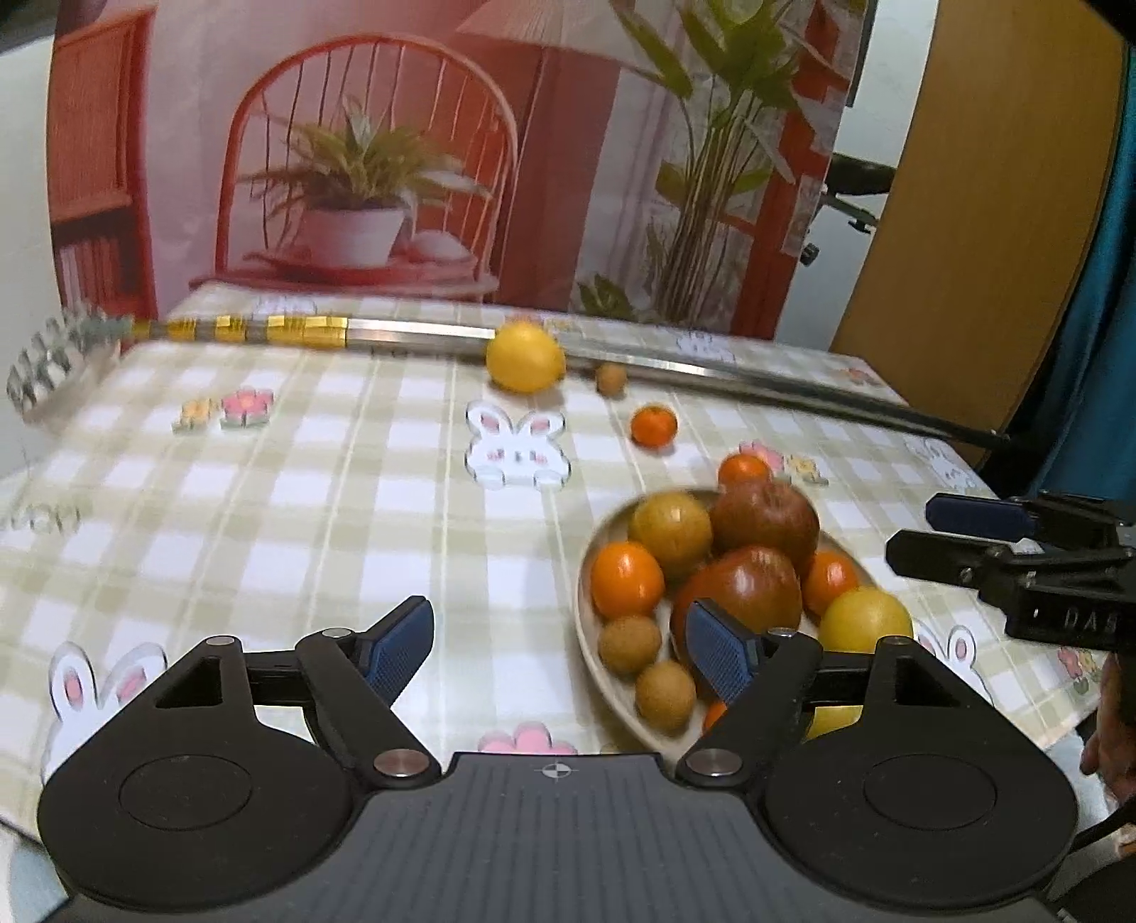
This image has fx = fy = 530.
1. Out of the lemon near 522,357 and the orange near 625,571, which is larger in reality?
the lemon
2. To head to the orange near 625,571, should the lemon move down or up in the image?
down
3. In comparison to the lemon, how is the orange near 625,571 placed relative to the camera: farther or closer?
closer
